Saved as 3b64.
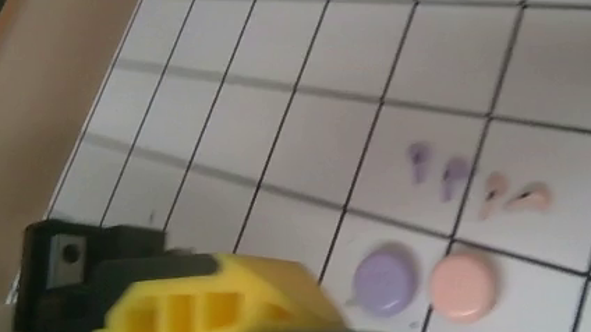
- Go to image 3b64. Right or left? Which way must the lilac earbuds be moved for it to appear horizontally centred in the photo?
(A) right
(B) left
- (B) left
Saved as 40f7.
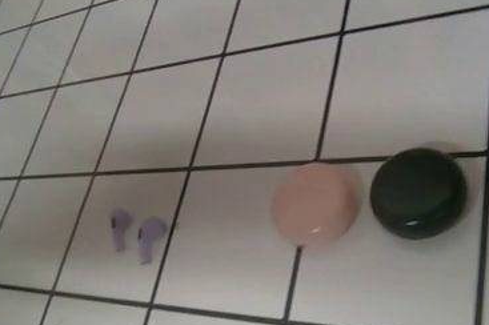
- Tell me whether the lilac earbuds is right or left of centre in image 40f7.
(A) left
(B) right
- (A) left
